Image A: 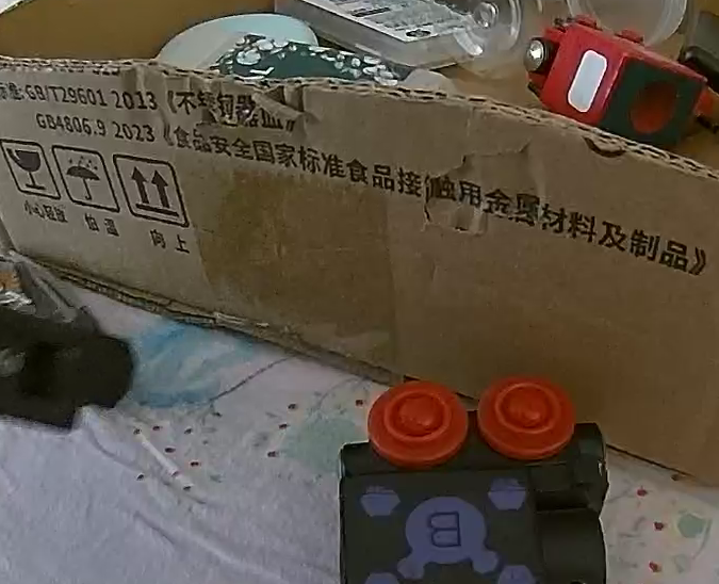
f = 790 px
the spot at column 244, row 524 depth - 17 centimetres
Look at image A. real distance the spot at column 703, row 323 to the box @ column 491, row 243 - 4 centimetres
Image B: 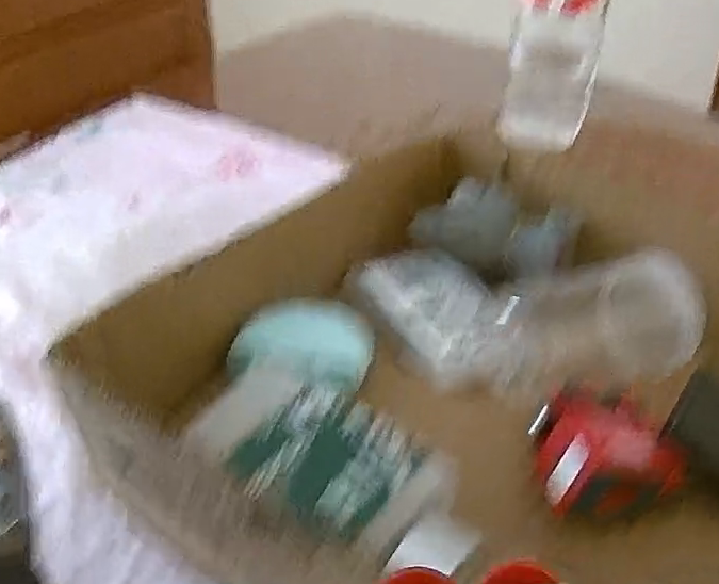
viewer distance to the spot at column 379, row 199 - 40 centimetres
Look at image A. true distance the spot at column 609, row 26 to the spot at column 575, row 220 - 16 centimetres
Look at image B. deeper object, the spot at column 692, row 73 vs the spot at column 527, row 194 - The spot at column 692, row 73
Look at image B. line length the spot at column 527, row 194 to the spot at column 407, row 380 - 13 centimetres
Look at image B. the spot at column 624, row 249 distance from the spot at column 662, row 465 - 15 centimetres
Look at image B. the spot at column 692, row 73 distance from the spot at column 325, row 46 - 77 centimetres
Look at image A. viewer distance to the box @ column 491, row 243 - 15 centimetres
